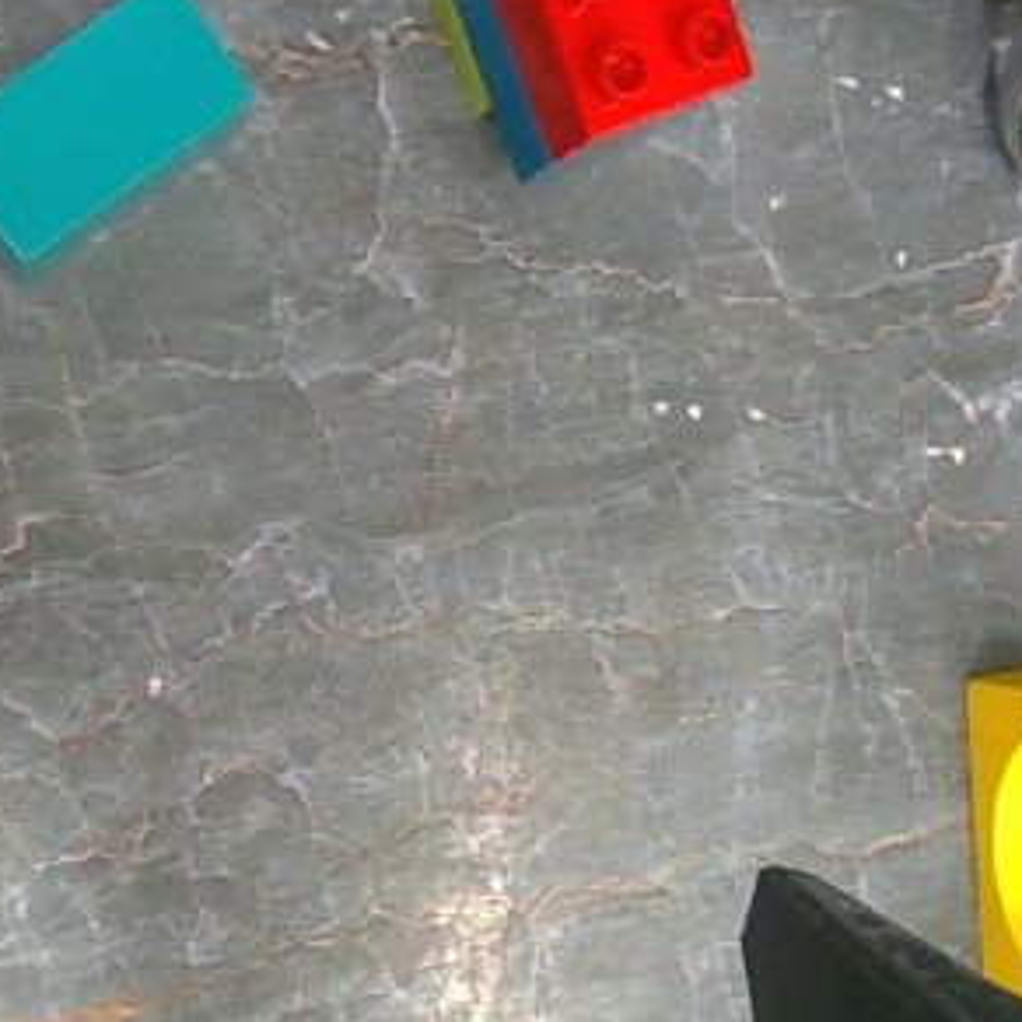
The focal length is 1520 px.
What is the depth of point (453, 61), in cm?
29.0
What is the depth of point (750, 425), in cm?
31.2
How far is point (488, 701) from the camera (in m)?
0.31
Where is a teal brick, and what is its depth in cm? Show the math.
Pixel: (127, 103)
Endpoints: (49, 57), (145, 190)
Apparent size = √((145 - 49)² + (190 - 57)²) = 164 px
Real size ≈ 2.6 cm
Depth = focal length · real size / apparent size = 1520 · 2.6 / 164 = 24.1 cm
